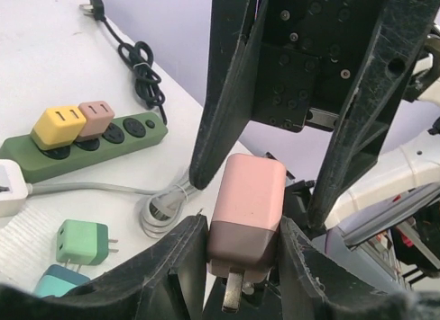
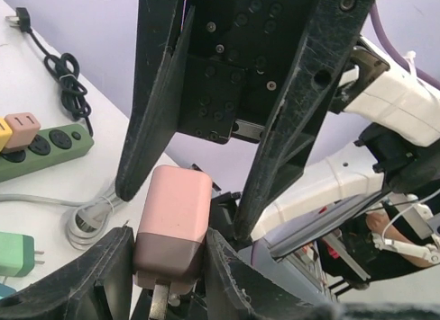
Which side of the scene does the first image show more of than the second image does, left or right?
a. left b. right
a
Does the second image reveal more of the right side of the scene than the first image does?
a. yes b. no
a
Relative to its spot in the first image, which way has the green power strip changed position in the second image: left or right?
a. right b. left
b
